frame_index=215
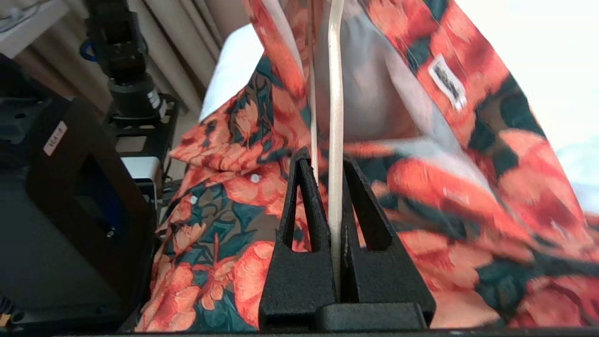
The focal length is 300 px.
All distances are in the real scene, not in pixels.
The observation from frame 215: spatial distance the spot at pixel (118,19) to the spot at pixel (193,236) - 16.3 inches
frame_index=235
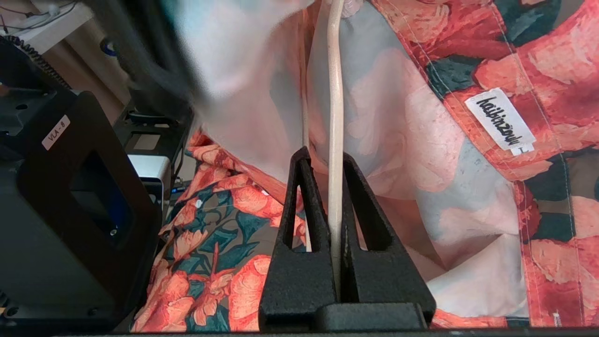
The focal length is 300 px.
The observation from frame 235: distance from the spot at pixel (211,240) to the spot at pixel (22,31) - 54.1 inches
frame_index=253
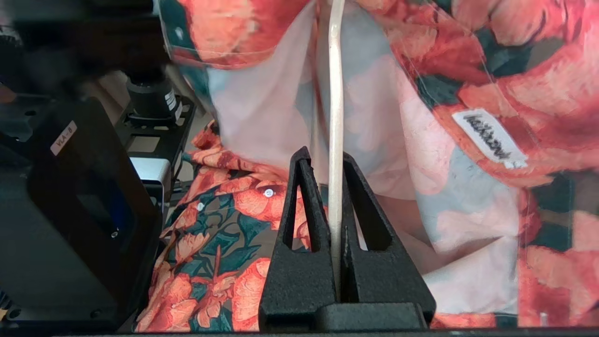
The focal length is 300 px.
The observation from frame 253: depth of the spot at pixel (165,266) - 16.5 inches
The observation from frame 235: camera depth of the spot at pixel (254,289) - 12.7 inches
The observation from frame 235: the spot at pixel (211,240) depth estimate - 14.8 inches
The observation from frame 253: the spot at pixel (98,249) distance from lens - 13.7 inches
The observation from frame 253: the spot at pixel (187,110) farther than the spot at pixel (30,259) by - 15.9 inches
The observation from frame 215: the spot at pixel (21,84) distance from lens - 11.3 inches
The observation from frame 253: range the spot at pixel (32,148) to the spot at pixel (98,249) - 5.8 inches
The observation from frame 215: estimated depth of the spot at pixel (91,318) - 15.5 inches
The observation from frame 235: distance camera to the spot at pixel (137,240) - 17.4 inches
